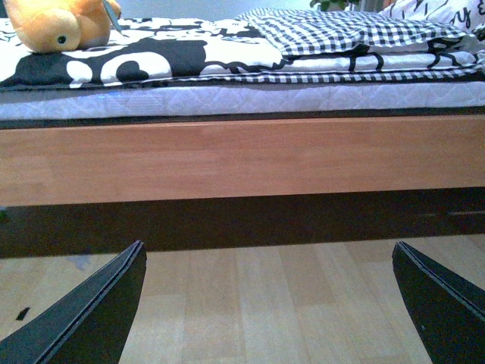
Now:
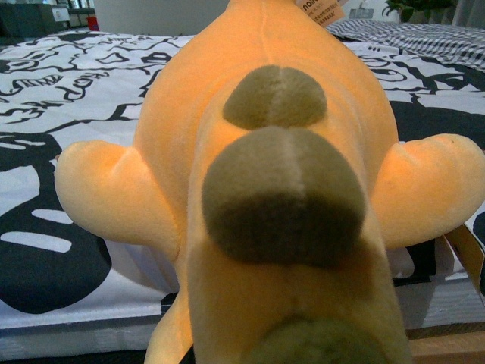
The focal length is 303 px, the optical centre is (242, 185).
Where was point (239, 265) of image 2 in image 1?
moved
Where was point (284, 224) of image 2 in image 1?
moved
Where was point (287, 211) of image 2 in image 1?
moved
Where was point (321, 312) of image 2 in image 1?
on the gripper
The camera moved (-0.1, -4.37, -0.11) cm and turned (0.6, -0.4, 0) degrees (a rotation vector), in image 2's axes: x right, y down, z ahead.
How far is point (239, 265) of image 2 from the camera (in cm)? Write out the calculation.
In image 1: it moved, so can't triangulate
Depth ≈ 5.5 cm
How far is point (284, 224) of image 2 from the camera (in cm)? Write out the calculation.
In image 1: it moved, so can't triangulate
Depth ≈ 5.1 cm
